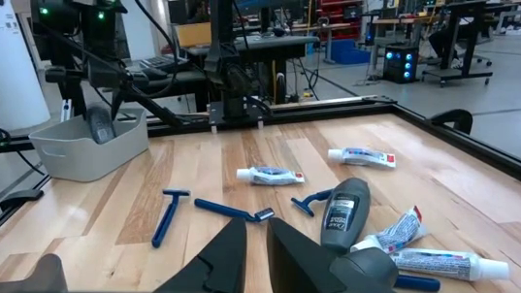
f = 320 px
To close the gap between the dark grey oblong plastic bottle at 345,214 and the handle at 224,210 by moving only the dark grey oblong plastic bottle at 345,214, which way should the arm slide it in the image, right or left?
left
To drop the dark grey oblong plastic bottle at 345,214 out of the shot soonest, which way should the camera pan, left or right?
left
